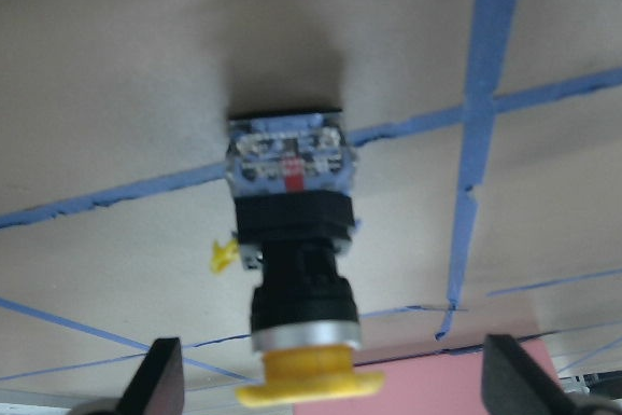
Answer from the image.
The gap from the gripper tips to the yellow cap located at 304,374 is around 33 mm.
